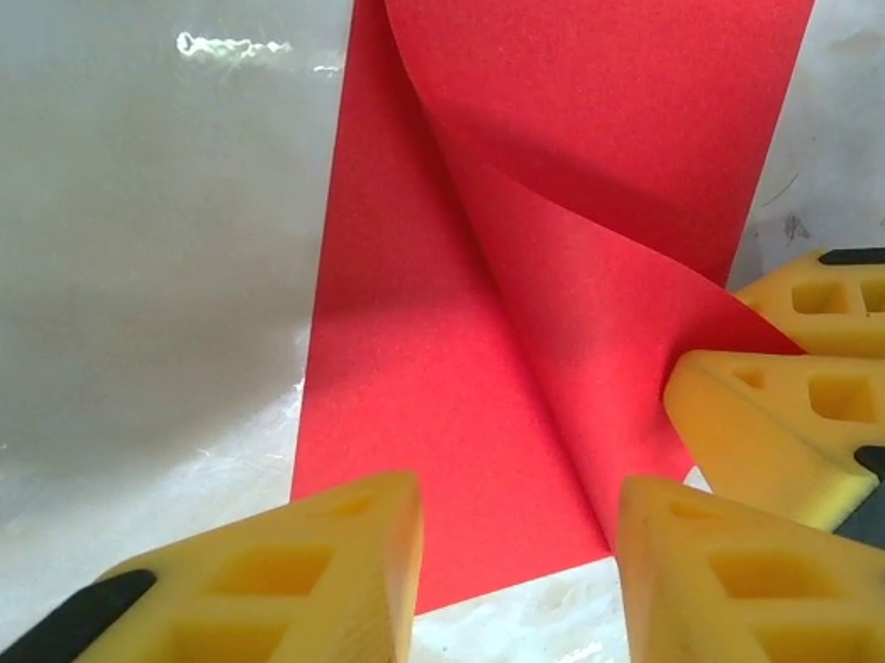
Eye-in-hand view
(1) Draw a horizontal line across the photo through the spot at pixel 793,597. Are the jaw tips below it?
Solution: No.
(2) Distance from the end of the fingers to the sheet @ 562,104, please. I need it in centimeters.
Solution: About 6.8 centimetres.
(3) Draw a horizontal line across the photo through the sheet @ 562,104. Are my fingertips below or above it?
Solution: Below.
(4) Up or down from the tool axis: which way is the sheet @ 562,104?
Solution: Up.
